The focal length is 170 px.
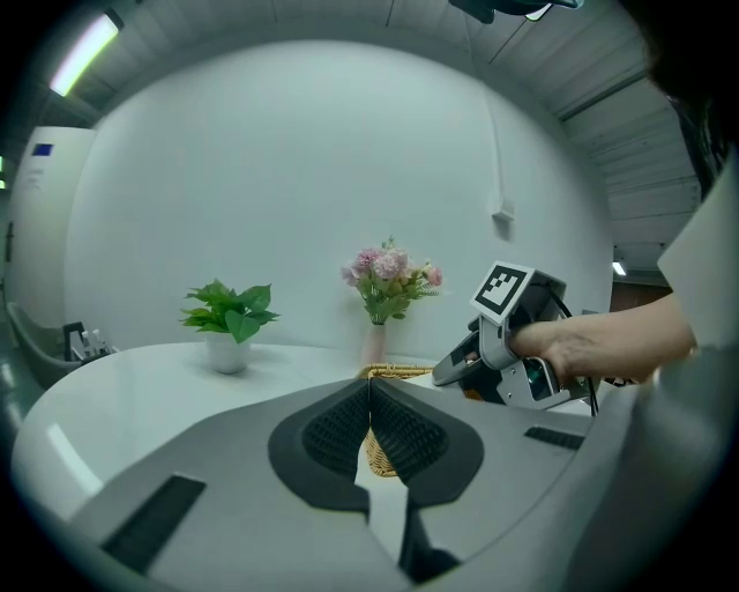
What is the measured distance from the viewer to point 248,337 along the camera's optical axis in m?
0.262

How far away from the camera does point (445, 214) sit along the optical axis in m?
0.552

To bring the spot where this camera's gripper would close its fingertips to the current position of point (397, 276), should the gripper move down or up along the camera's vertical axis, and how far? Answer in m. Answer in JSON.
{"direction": "up", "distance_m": 0.091}

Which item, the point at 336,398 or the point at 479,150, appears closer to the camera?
the point at 336,398

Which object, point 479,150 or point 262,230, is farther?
point 479,150

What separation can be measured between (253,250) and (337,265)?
0.271 metres

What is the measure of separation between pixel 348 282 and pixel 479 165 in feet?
2.424

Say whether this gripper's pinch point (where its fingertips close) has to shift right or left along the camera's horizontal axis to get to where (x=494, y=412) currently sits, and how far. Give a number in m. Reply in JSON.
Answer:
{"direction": "right", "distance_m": 0.047}

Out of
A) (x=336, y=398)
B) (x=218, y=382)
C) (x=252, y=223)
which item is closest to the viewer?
(x=336, y=398)

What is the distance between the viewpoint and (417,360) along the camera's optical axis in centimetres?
56.7

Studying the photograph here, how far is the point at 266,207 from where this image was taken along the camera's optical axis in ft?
1.530

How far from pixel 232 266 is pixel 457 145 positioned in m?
0.950

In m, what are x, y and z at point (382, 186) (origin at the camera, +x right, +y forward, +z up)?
(0.043, 0.513, 0.351)

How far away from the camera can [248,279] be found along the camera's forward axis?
478 mm

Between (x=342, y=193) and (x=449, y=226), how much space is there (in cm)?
37.9

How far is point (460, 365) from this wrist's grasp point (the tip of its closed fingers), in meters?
0.136

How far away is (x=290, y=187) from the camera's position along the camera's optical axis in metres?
0.472

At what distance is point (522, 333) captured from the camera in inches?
5.30

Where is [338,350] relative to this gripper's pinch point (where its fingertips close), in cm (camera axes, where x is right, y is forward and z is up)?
(-10.5, 42.4, -12.5)

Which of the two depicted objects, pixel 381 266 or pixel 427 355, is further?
pixel 427 355

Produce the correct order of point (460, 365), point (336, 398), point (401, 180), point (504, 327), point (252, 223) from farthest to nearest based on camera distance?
point (401, 180)
point (252, 223)
point (460, 365)
point (504, 327)
point (336, 398)

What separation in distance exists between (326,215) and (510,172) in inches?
34.04

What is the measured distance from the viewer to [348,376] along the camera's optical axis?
40.7 cm

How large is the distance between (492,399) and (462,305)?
1.559 feet

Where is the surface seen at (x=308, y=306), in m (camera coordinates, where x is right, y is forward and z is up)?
(-0.185, 0.516, -0.037)

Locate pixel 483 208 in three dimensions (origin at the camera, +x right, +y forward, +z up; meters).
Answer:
(0.445, 0.573, 0.338)

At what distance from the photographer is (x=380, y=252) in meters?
0.361
